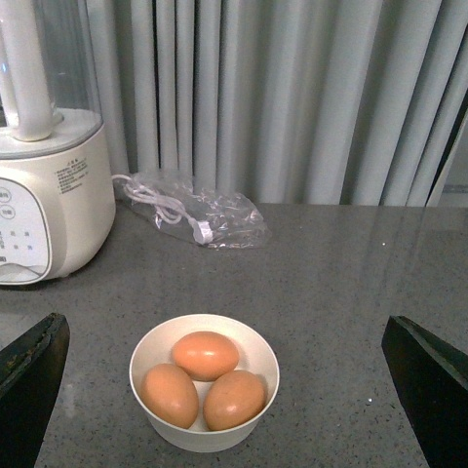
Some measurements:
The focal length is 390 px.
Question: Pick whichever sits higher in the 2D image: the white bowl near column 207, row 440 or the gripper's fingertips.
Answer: the gripper's fingertips

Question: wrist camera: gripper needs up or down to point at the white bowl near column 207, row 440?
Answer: down

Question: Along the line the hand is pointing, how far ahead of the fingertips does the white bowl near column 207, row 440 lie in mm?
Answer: 87

